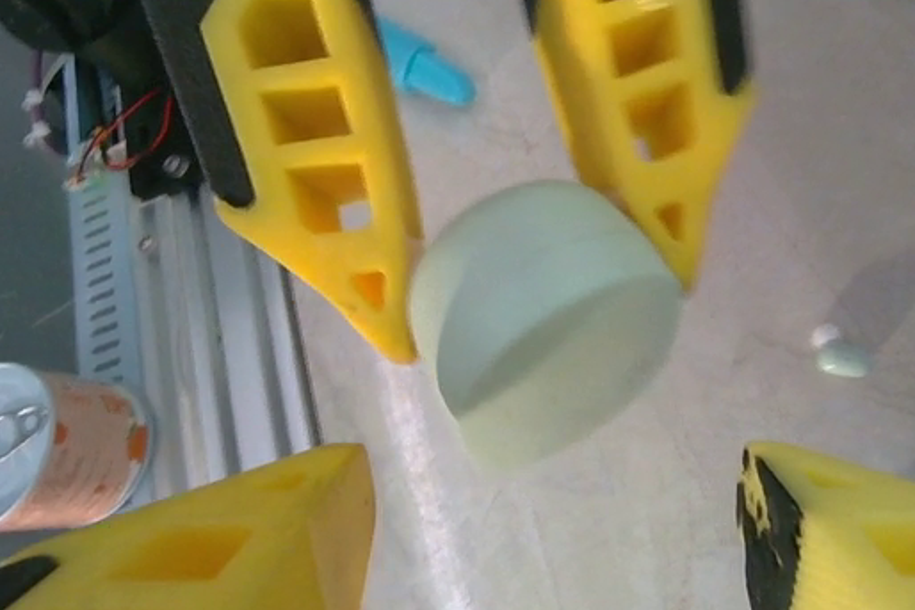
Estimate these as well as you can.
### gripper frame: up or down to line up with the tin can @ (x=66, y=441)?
down

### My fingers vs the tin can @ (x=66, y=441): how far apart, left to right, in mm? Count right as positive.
-222

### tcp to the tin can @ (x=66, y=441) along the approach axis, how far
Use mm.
172

